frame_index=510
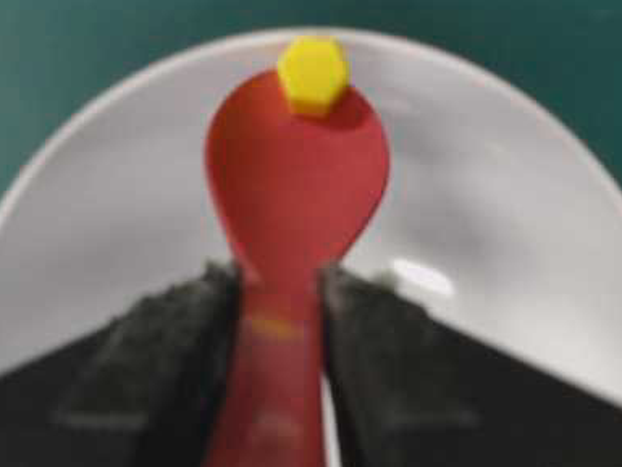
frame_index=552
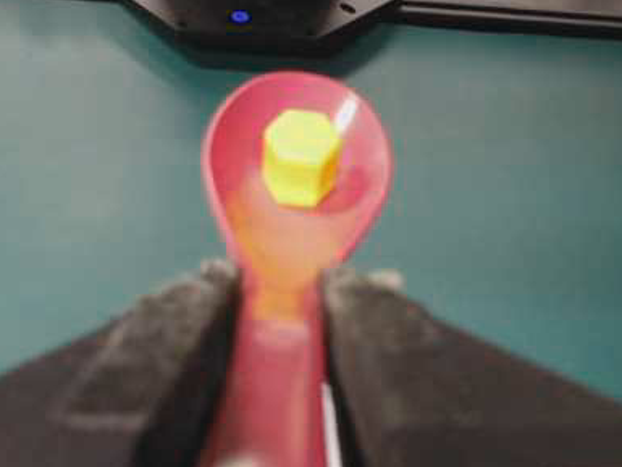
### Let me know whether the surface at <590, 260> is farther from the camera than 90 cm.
no

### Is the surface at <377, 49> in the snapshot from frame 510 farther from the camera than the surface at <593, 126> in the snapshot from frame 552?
no

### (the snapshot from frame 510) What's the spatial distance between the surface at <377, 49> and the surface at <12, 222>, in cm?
8.8

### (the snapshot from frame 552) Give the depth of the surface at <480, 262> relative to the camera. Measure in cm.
55.6

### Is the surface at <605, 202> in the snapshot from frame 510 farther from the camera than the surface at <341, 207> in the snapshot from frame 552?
yes

